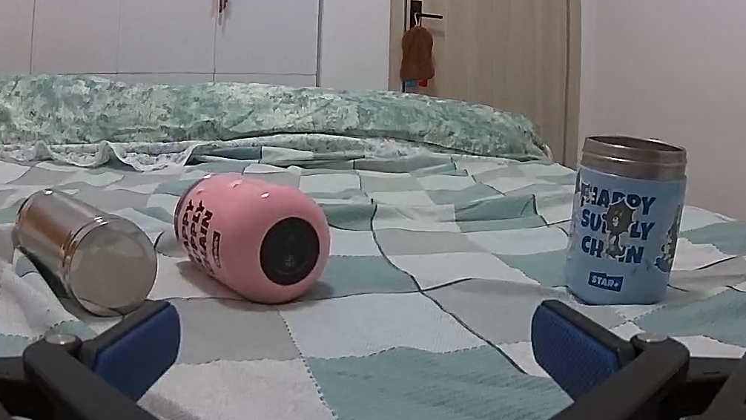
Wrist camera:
Q: If you cut the photo in half but wanted to keep the pink cup, which half would you keep, left or right?
A) left
B) right
A: A
Q: The pink cup should sit in the middle of the final image. Trimming is not allowed, only adding canvas: which side, left or right?
A) right
B) left
A: B
